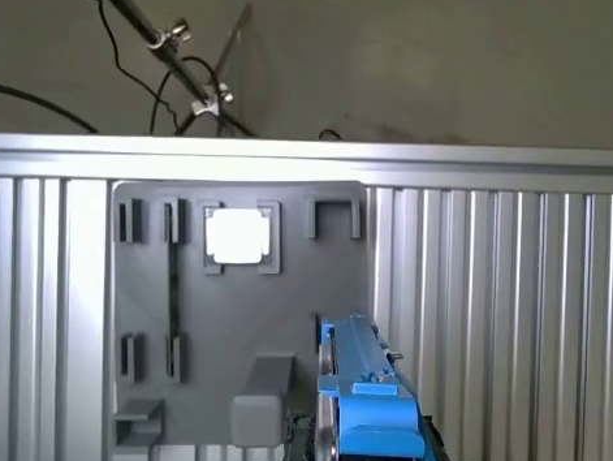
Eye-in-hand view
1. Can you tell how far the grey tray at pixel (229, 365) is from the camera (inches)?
16.6 in
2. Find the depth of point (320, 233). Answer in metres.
0.419 m
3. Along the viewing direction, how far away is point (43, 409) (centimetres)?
42.5 cm
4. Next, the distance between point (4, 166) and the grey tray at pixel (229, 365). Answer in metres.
0.250 m
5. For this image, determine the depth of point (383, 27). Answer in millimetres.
1281 mm
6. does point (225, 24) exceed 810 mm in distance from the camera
yes
